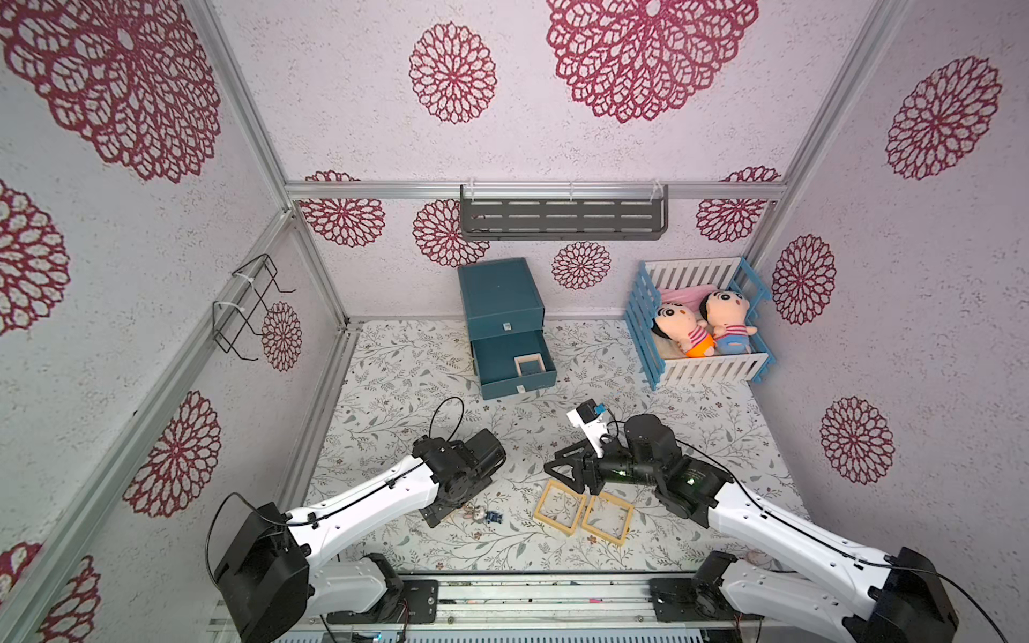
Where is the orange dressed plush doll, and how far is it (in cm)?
(693, 337), 104.3 cm
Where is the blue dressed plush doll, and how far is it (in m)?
(724, 311), 1.041 m
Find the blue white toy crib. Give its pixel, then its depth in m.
(699, 320), 1.089 m
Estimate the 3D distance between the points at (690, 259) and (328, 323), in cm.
109.4
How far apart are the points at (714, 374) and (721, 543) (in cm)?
42.6
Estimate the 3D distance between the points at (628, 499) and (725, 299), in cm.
57.0
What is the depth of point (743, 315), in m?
1.049
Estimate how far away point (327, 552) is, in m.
0.448
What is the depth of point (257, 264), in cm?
82.8
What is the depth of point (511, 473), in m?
0.928
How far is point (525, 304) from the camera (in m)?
0.958
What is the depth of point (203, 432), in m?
0.729
